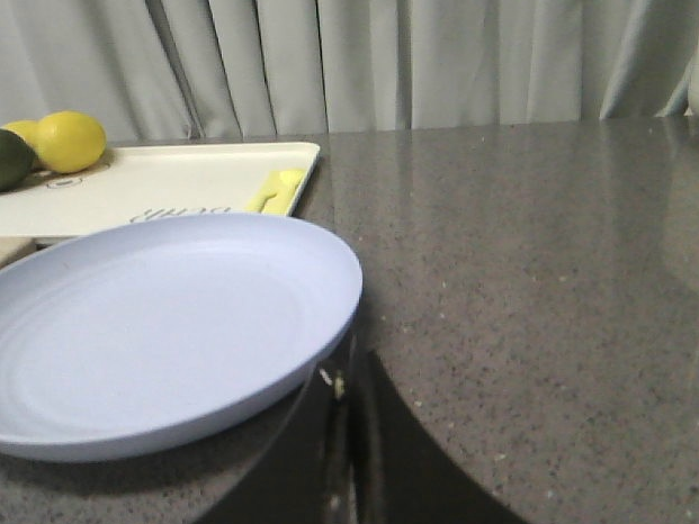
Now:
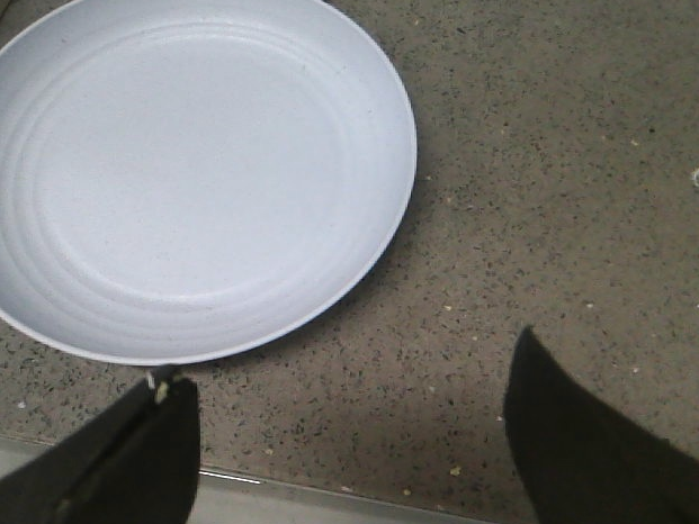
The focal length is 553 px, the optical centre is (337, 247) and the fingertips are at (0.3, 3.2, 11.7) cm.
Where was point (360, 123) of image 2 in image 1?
[317, 285]
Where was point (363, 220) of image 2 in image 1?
[322, 339]
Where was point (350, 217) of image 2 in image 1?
[311, 342]
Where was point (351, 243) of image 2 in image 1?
[312, 353]
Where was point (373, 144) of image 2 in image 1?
[329, 294]
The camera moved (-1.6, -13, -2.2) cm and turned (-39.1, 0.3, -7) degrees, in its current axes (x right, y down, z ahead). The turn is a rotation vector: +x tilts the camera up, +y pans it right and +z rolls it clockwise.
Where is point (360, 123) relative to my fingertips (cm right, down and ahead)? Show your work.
Same point in image 1: (317, 285)
Lens distortion: small
With the camera's turn undone = (317, 285) rotated by (39.1, -0.3, 7) degrees = (331, -146)
Disparity in y = -146 - 123 = -269 px
Pixels from centre = -146 - 247 = -393 px
Depth = (focal length * move down - pixels from centre * move ahead) / disparity = (553 * (-13) - (-393) * (-2.2)) / (-269) = (-7189 - 864.6) / (-269) = -8053.6 / (-269) = 29.9 cm
Right of the camera = (x - centre x) * depth / focal length = (360 - 337) * 29.9 / 553 = 1.2 cm
Down from the camera = (y - centre y) * depth / focal length = (123 - 247) * 29.9 / 553 = -6.7 cm
From the fingertips = (right, down, depth) - fingertips = (1.2, -6.7, 29.9) - (0.3, 3.2, 11.7) = (0.9, -9.9, 18.2) cm
If I closed now, would that point be between the fingertips? no
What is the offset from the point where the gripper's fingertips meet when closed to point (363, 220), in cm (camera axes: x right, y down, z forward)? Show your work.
Same point in image 1: (322, 339)
Lens distortion: small
With the camera's turn undone = (322, 339) rotated by (39.1, -0.3, 7) degrees = (330, -70)
Disparity in y = -70 - 220 = -290 px
Pixels from centre = -70 - 247 = -317 px
Depth = (focal length * move down - pixels from centre * move ahead) / disparity = (553 * (-13) - (-317) * (-2.2)) / (-290) = (-7189 - 697.4) / (-290) = -7886.4 / (-290) = 27.2 cm
Right of the camera = (x - centre x) * depth / focal length = (363 - 337) * 27.2 / 553 = 1.3 cm
Down from the camera = (y - centre y) * depth / focal length = (220 - 247) * 27.2 / 553 = -1.3 cm
From the fingertips = (right, down, depth) - fingertips = (1.3, -1.3, 27.2) - (0.3, 3.2, 11.7) = (1.0, -4.5, 15.5) cm
If I closed now, would that point be between the fingertips? no
